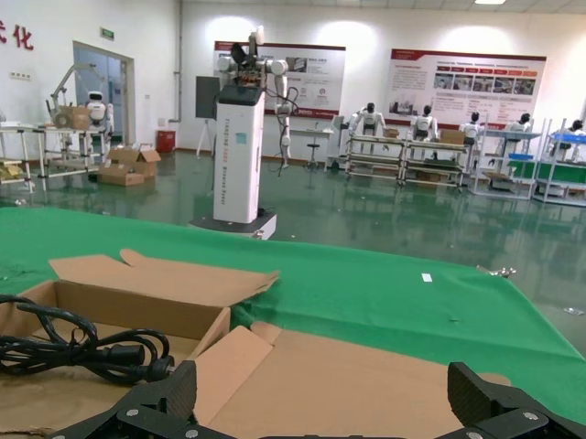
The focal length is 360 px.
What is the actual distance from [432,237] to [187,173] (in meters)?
3.801

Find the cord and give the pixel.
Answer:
[83,351]

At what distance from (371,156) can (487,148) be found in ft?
6.250

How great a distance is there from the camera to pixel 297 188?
519.3 centimetres

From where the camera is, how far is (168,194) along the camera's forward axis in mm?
4418

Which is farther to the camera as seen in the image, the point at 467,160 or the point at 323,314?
the point at 467,160

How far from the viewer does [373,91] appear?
6.380 metres

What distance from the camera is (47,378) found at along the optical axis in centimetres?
37.2

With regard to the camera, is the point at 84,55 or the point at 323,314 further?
the point at 84,55

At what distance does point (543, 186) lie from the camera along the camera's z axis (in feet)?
18.240

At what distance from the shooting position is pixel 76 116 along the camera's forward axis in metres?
4.579

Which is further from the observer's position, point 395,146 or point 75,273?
point 395,146

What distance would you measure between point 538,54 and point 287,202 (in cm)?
497.1

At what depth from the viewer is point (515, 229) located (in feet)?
13.459

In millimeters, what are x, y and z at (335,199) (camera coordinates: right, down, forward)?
(541, -291, 4796)

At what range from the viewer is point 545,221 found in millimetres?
4482

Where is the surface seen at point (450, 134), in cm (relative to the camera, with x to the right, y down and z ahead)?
(260.4, -145.1, 596.1)

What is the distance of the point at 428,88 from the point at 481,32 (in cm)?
115.5
